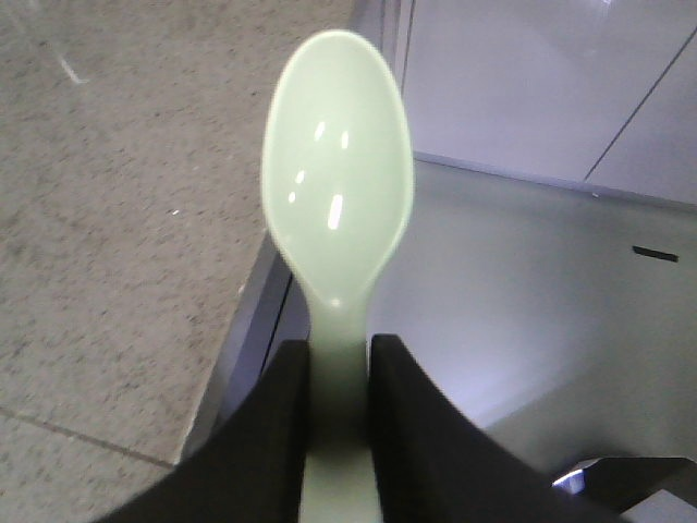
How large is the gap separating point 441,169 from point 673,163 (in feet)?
1.726

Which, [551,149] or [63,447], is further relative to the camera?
[551,149]

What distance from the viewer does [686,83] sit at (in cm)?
85.0

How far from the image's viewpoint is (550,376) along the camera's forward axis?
3.497ft

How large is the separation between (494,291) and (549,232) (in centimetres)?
19.6

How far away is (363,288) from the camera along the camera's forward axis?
0.398 feet

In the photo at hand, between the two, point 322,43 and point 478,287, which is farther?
point 478,287

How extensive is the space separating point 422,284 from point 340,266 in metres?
1.200

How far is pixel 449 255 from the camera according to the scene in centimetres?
127.1

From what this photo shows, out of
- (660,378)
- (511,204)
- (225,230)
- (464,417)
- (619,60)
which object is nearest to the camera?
(464,417)

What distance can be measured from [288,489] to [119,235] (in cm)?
32.0

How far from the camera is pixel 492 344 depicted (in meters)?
1.144

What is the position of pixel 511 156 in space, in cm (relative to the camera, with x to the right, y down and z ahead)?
(44.6, -21.0, 135.3)

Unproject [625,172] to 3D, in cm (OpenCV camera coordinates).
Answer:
(70.0, -16.1, 129.5)

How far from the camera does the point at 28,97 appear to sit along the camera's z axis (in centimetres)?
42.8

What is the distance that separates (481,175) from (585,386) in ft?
1.878

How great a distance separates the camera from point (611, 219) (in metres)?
1.239

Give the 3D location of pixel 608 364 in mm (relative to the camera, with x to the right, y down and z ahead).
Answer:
(548, 248, 1081)

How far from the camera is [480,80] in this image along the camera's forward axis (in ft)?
3.722

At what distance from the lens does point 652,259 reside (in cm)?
119.3

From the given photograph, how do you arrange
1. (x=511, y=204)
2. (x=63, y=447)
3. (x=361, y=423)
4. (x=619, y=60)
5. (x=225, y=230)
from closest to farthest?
1. (x=361, y=423)
2. (x=63, y=447)
3. (x=225, y=230)
4. (x=619, y=60)
5. (x=511, y=204)

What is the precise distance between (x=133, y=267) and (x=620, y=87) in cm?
102.7

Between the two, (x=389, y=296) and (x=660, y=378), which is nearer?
(x=660, y=378)
